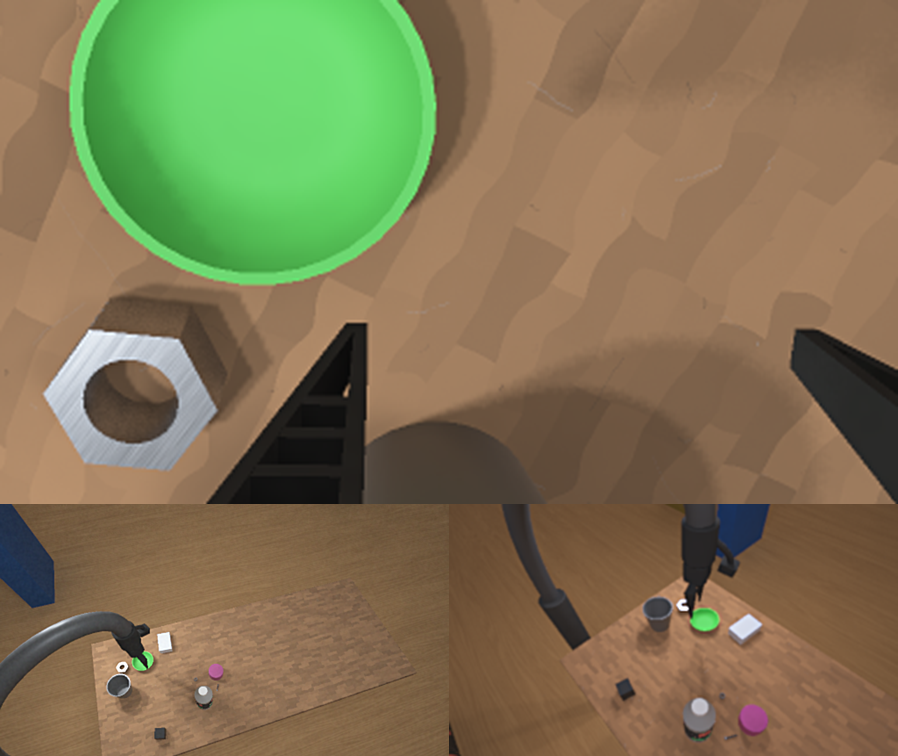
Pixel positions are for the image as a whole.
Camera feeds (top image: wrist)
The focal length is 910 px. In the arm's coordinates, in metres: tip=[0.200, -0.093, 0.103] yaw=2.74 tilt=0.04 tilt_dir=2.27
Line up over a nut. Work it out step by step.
Nut: at (124, 419)
Where the gripper would land: (473, 141)
Gap right in the picture ≈ -0.093 m
Gap up in the picture ≈ -0.075 m
Picture right, in the arm's axes = (cos(yaw), sin(yaw)) = (cos(2.74), sin(2.74)) = (-0.920, 0.391)
Picture up, in the arm's axes = (-sin(yaw), cos(yaw)) = (-0.391, -0.920)
Move = gap right × picture right + gap up × picture up = -0.093 × (-0.920, 0.391) + (-0.075) × (-0.391, -0.920) = (0.115, 0.033) m
Goal = tip + move = (0.200, -0.093) + (0.115, 0.033) = (0.315, -0.060) m
Length of the move = √(0.115² + 0.033²) = 0.120 m
Already lined up (within 0.02 m)? 0.120 ≥ 0.02, so no
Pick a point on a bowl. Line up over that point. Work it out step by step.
Bowl: at (251, 105)
Where the gripper would land: (473, 141)
Gap right in the picture ≈ -0.058 m
Gap up in the picture ≈ 0.010 m
Picture right, in the arm's axes = (cos(yaw), sin(yaw)) = (cos(2.74), sin(2.74)) = (-0.920, 0.391)
Picture up, in the arm's axes = (-sin(yaw), cos(yaw)) = (-0.391, -0.920)
Move = gap right × picture right + gap up × picture up = -0.058 × (-0.920, 0.391) + 0.010 × (-0.391, -0.920) = (0.049, -0.032) m
Goal = tip + move = (0.200, -0.093) + (0.049, -0.032) = (0.249, -0.125) m
Length of the move = √(0.049² + (-0.032)²) = 0.059 m
Already lined up (within 0.02 m)? 0.059 ≥ 0.02, so no
